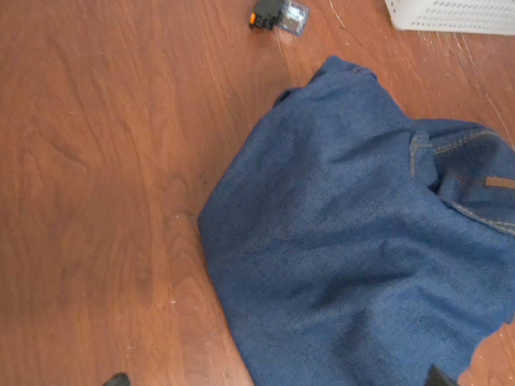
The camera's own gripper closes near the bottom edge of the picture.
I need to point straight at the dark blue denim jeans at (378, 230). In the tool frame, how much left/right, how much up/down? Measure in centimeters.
It's 7.7cm right and 2.1cm down in the gripper's frame.
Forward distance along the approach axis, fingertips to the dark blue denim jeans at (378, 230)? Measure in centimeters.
12.9cm in the pointing direction.
